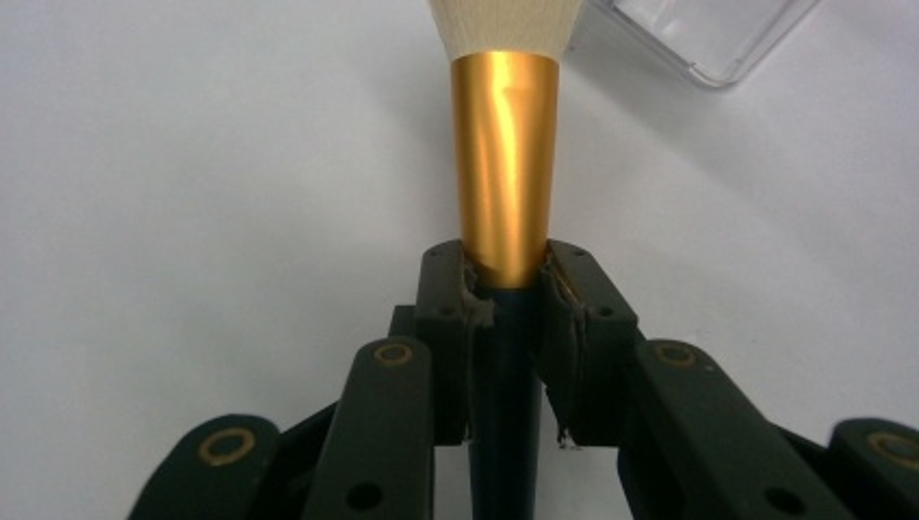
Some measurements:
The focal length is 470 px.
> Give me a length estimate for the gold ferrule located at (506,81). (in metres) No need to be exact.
About 0.04 m.
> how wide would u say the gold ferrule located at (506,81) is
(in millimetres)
About 17 mm.
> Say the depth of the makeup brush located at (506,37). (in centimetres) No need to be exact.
About 8 cm.
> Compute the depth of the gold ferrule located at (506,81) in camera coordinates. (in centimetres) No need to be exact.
About 8 cm.
